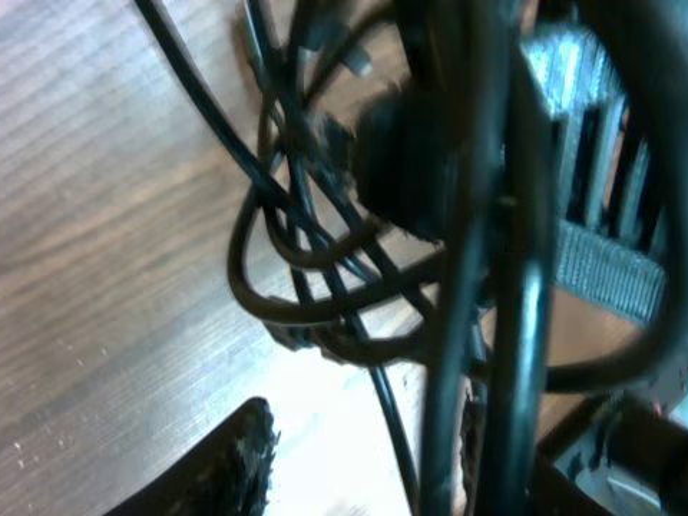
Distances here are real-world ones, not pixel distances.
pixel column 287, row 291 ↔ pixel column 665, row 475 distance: 32.3 centimeters
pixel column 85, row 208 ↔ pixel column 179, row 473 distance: 22.5 centimeters
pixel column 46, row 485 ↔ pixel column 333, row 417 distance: 17.1 centimeters
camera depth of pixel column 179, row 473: 6.5 centimeters
